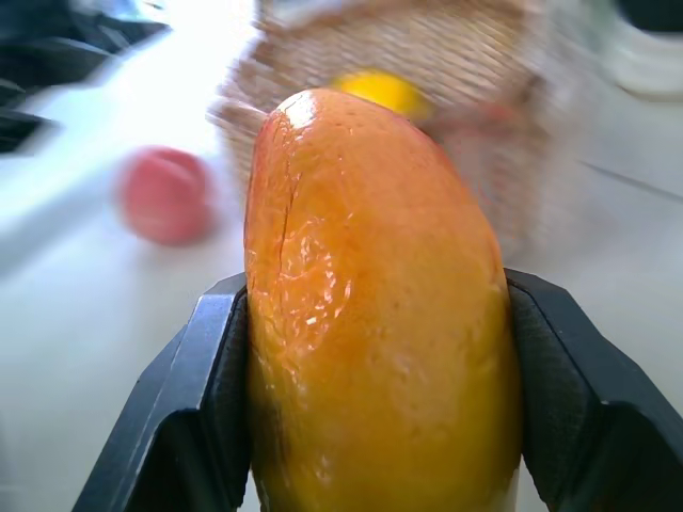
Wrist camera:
**Question:** Tell me the distance from the viewpoint to the spot at (280,456).
a. 5.4 inches b. 2.5 inches c. 1.2 inches
**Answer:** b.

**Question:** Tell me the distance from the viewpoint to the spot at (558,392).
a. 3.6 inches b. 2.4 inches c. 1.1 inches d. 1.7 inches
**Answer:** b.

**Question:** Tell me the distance from the viewpoint to the spot at (330,21).
a. 7.3 inches b. 11.7 inches
**Answer:** b.

**Question:** Tell me the distance from the viewpoint to the spot at (257,447).
a. 11.5 inches b. 5.6 inches c. 2.7 inches d. 1.3 inches
**Answer:** c.

**Question:** Tell me the distance from the viewpoint to the spot at (368,179).
a. 1.6 inches b. 2.9 inches
**Answer:** b.

